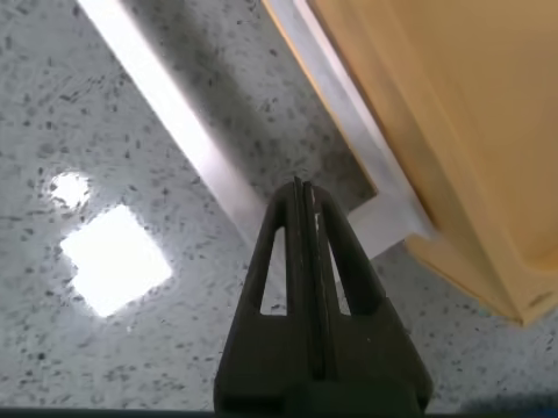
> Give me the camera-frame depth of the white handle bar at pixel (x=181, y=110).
124 mm
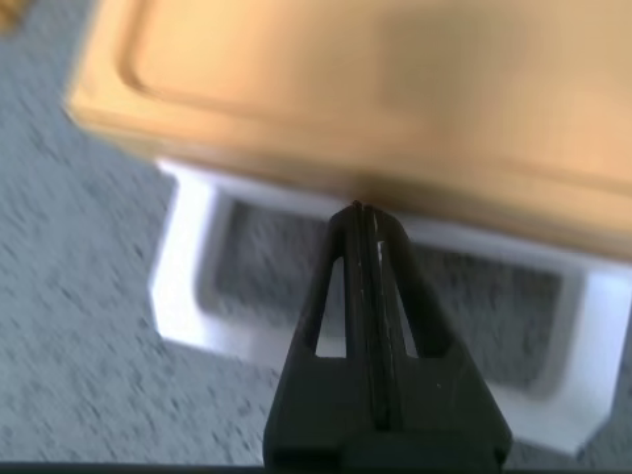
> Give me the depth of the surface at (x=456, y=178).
94 mm
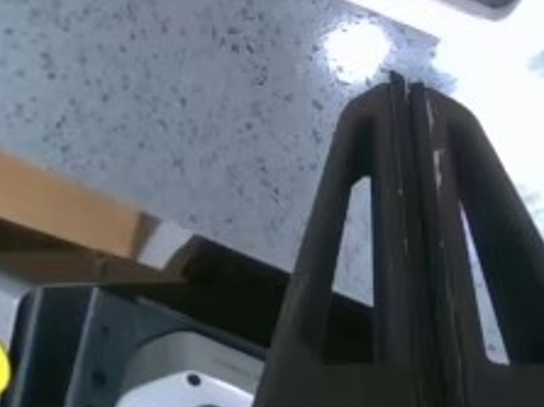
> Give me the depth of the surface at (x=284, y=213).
335 mm
